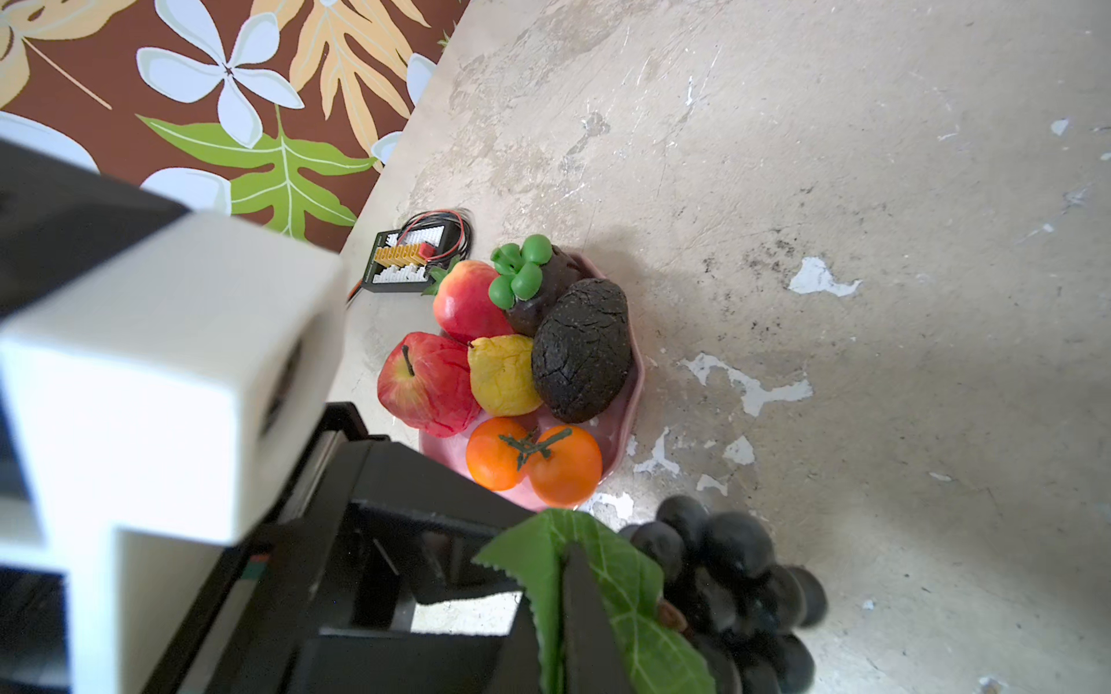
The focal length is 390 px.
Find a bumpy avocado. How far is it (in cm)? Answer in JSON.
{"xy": [580, 343], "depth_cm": 20.8}
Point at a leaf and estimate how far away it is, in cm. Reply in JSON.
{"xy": [279, 189], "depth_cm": 52.6}
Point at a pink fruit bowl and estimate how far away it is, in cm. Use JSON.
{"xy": [611, 427], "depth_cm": 24.3}
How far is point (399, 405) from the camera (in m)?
0.26
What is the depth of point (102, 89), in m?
0.39
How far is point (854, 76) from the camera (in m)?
0.23
